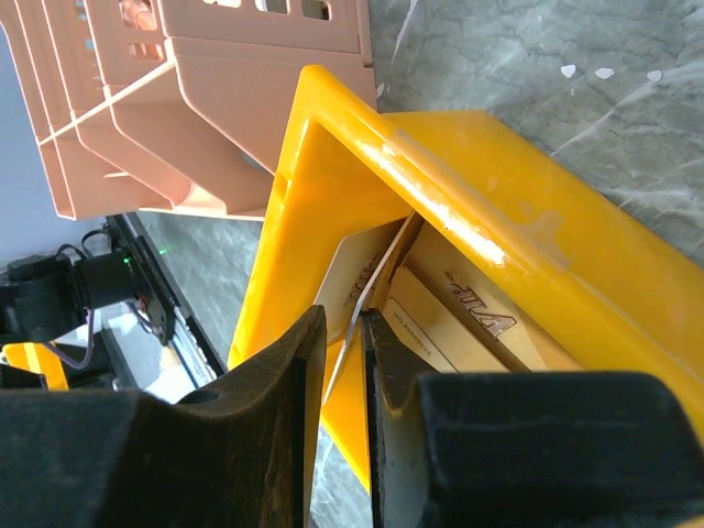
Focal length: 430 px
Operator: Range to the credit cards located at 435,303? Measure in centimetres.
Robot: 17.8 cm
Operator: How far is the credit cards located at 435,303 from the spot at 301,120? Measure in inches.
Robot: 3.8 in
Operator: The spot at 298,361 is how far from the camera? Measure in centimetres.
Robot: 9.5 cm
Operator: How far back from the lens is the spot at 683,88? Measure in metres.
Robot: 0.115 m
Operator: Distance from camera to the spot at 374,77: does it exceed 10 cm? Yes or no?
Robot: Yes
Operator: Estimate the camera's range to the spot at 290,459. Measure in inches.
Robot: 2.9 in
